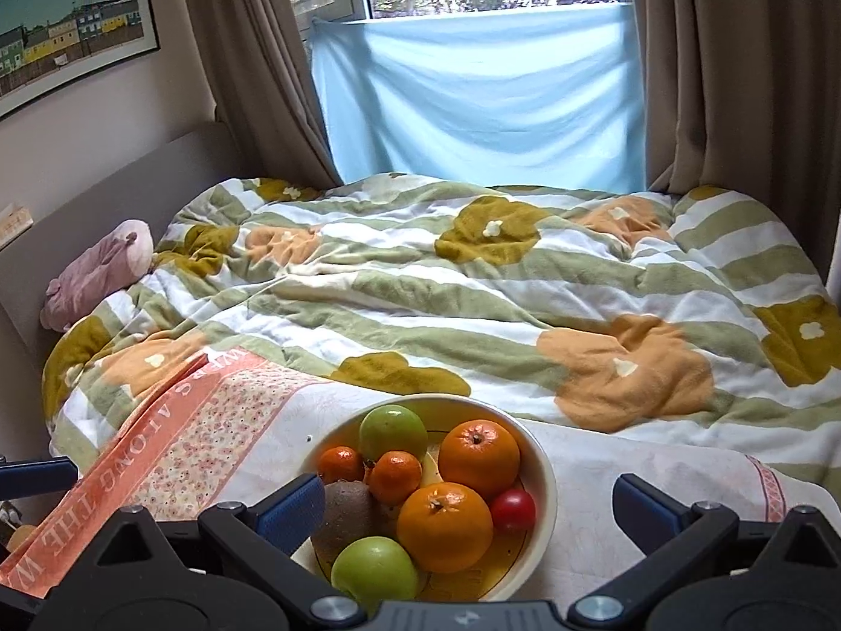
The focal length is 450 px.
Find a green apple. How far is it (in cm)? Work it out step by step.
Position in the image: (389, 426)
Opposite edges: (359, 434), (426, 431)
Size in the image = sqrt((426 - 359)^2 + (434 - 431)^2) = 67 px
Actual size: about 5.1 cm
Depth = focal length * actual size / size in the image = 450 * 5.1 / 67 = 34.3 cm
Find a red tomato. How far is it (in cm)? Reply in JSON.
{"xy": [513, 508], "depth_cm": 29.0}
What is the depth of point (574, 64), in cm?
112.7
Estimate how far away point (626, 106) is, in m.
1.155
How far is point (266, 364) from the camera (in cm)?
53.8
